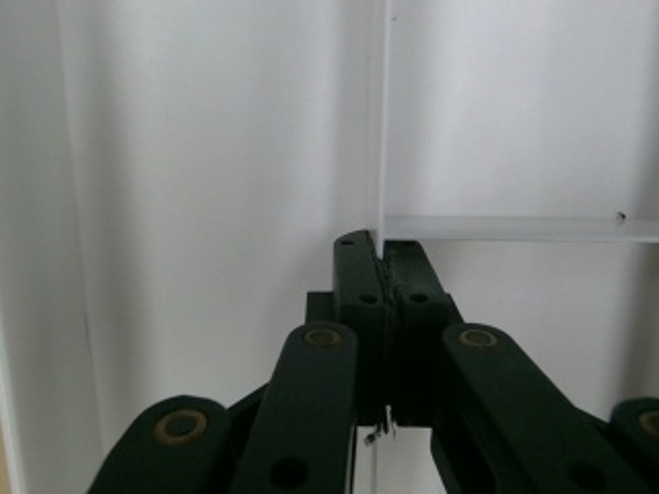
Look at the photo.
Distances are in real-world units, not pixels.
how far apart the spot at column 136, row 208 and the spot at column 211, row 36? 6.5 cm
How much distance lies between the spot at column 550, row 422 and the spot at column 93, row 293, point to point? 15.9 cm
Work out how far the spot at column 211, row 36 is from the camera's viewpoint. 14.5 cm
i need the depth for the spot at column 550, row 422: 5.4 cm
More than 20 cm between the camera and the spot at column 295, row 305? Nope
